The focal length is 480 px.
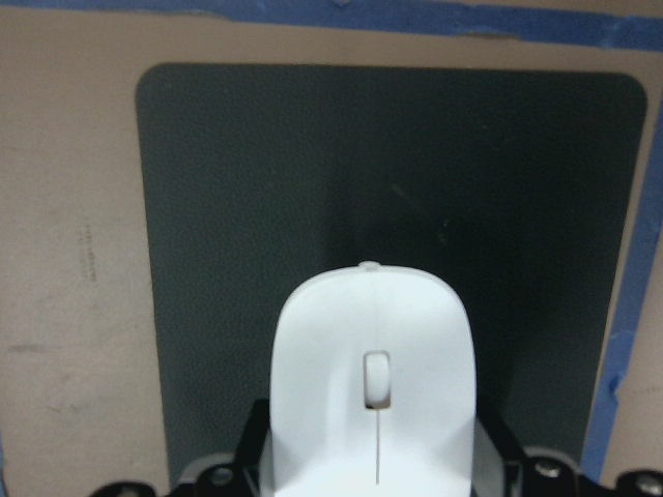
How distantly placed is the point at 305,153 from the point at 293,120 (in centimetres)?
1.1

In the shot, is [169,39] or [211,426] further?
[211,426]

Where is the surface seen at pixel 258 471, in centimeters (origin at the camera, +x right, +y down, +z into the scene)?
(-1.8, 5.5, 11.8)

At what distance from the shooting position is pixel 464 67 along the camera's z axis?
152 mm

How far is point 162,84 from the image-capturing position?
15.1 cm

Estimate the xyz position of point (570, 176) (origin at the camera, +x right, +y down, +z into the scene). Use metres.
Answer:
(0.079, -0.024, 0.162)

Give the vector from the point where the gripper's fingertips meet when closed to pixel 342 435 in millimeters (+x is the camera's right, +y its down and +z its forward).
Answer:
(-9, -6, -26)

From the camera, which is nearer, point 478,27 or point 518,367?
point 478,27

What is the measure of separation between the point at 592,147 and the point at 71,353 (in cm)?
19.5

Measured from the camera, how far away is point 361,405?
5.22 inches

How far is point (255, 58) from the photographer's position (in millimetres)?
150

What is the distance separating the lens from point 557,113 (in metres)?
0.16

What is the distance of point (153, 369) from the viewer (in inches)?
6.96

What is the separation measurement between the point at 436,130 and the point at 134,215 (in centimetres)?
10.4

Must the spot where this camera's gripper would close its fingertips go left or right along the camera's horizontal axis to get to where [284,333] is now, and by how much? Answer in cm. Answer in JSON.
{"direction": "left", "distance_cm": 2.5}

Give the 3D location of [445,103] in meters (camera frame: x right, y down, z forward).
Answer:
(0.036, -0.047, 0.154)

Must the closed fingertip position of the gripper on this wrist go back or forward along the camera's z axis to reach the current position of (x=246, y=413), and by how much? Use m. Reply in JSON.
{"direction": "forward", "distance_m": 0.022}

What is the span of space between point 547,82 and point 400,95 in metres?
0.05

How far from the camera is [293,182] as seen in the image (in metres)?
0.16

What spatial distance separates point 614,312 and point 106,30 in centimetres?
19.6

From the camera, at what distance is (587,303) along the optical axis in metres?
0.17

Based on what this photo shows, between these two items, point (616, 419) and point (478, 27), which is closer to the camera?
point (478, 27)

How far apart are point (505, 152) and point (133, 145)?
0.12 metres

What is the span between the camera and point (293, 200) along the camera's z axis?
0.16 metres

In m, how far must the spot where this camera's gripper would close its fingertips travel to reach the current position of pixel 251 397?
0.05
